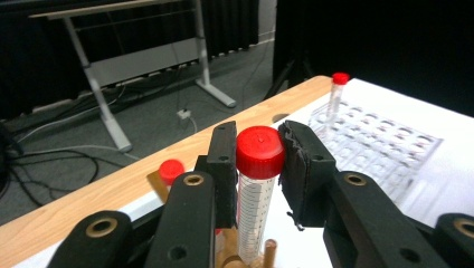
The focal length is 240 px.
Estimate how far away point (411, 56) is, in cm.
89.8
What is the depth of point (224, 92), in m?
1.859
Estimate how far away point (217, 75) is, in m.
2.112
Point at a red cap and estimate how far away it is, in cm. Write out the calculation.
Location: (261, 150)
Opposite edges: (260, 126), (260, 178)
Size in pixels = 178 - 126 = 52 px
Actual size ≈ 1.9 cm
Depth = focal length · actual size / size in pixels = 240 · 1.9 / 52 = 8.8 cm
